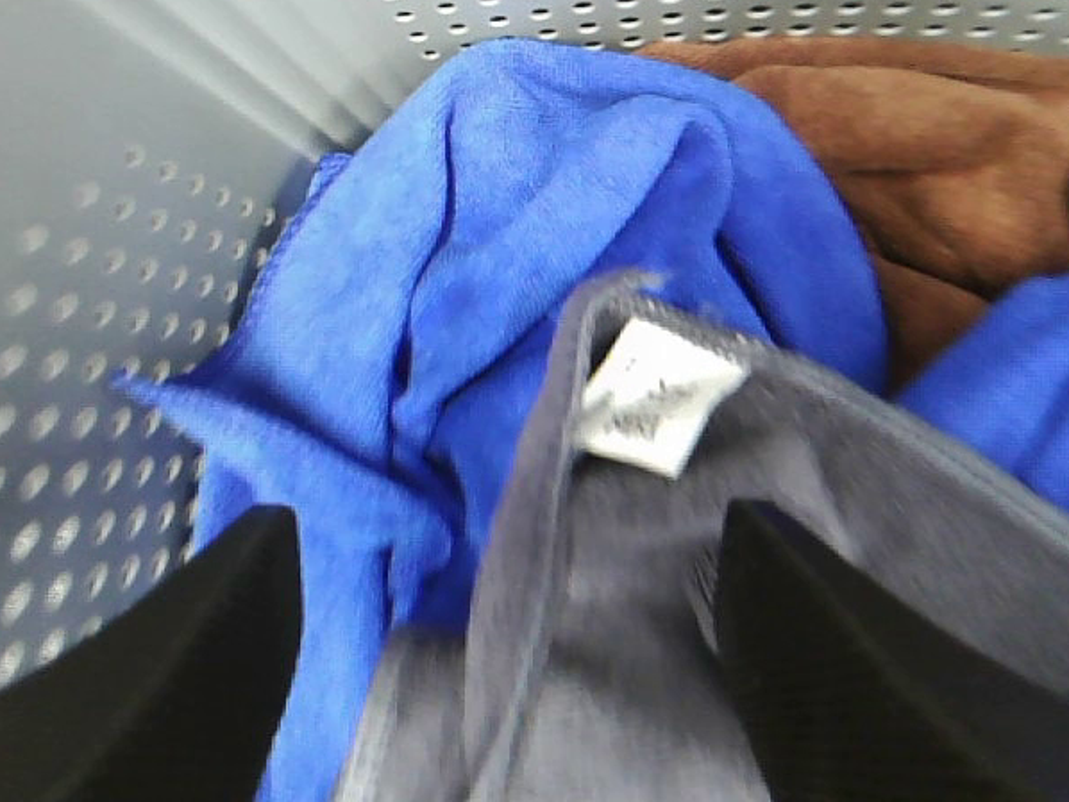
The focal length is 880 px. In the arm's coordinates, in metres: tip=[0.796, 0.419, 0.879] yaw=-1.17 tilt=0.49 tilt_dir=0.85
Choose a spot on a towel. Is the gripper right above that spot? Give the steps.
Towel: pixel (653, 588)
Spot straight below the gripper: (547, 528)
Error right in the image ~ 0.019 m
Error up in the image ~ -0.012 m
Image right, in the arm's axes = (cos(yaw), sin(yaw)) = (cos(-1.17), sin(-1.17)) = (0.390, -0.921)
Image up, in the arm's axes = (-sin(yaw), cos(yaw)) = (0.921, 0.390)
Move = error right * image right + error up * image up = 0.019 * (0.390, -0.921) + (-0.012) * (0.921, 0.390) = (-0.004, -0.022) m
Target = tip + move = (0.796, 0.419) + (-0.004, -0.022) = (0.792, 0.397) m
Length of the move = sqrt((-0.004)**2 + (-0.022)**2) = 0.022 m
Lined up (within 0.02 m)? 0.022 >= 0.02, so no
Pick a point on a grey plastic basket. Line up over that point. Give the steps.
Grey plastic basket: pixel (99, 215)
Spot straight below the gripper: (547, 528)
Error right in the image ~ -0.082 m
Error up in the image ~ 0.055 m
Image right, in the arm's axes = (cos(yaw), sin(yaw)) = (cos(-1.17), sin(-1.17)) = (0.390, -0.921)
Image up, in the arm's axes = (-sin(yaw), cos(yaw)) = (0.921, 0.390)
Move = error right * image right + error up * image up = -0.082 * (0.390, -0.921) + 0.055 * (0.921, 0.390) = (0.019, 0.097) m
Target = tip + move = (0.796, 0.419) + (0.019, 0.097) = (0.815, 0.516) m
Length of the move = sqrt(0.019**2 + 0.097**2) = 0.099 m
Already lined up (within 0.02 m)? 0.099 >= 0.02, so no
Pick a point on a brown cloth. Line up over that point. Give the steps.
Brown cloth: pixel (903, 143)
Spot straight below the gripper: (547, 528)
Error right in the image ~ 0.074 m
Error up in the image ~ 0.085 m
Image right, in the arm's axes = (cos(yaw), sin(yaw)) = (cos(-1.17), sin(-1.17)) = (0.390, -0.921)
Image up, in the arm's axes = (-sin(yaw), cos(yaw)) = (0.921, 0.390)
Move = error right * image right + error up * image up = 0.074 * (0.390, -0.921) + 0.085 * (0.921, 0.390) = (0.107, -0.035) m
Target = tip + move = (0.796, 0.419) + (0.107, -0.035) = (0.903, 0.384) m
Length of the move = sqrt(0.107**2 + (-0.035)**2) = 0.113 m
Already lined up (within 0.02 m)? 0.113 >= 0.02, so no
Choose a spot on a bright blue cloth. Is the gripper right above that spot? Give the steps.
Bright blue cloth: pixel (528, 249)
Spot straight below the gripper: (547, 528)
Error right in the image ~ -0.010 m
Error up in the image ~ 0.056 m
Image right, in the arm's axes = (cos(yaw), sin(yaw)) = (cos(-1.17), sin(-1.17)) = (0.390, -0.921)
Image up, in the arm's axes = (-sin(yaw), cos(yaw)) = (0.921, 0.390)
Move = error right * image right + error up * image up = -0.010 * (0.390, -0.921) + 0.056 * (0.921, 0.390) = (0.048, 0.031) m
Target = tip + move = (0.796, 0.419) + (0.048, 0.031) = (0.844, 0.450) m
Length of the move = sqrt(0.048**2 + 0.031**2) = 0.057 m
Lined up (within 0.02 m)? 0.057 >= 0.02, so no
